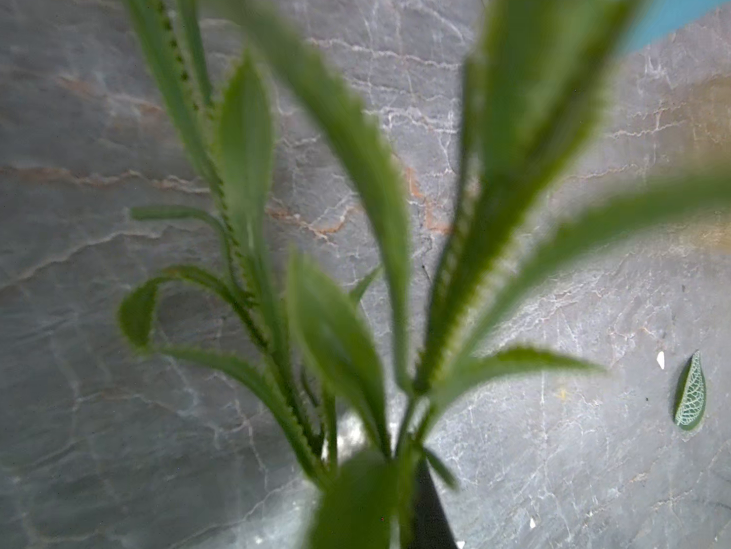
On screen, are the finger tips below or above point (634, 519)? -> above
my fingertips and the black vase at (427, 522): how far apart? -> 0.033 m
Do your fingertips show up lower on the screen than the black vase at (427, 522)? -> no
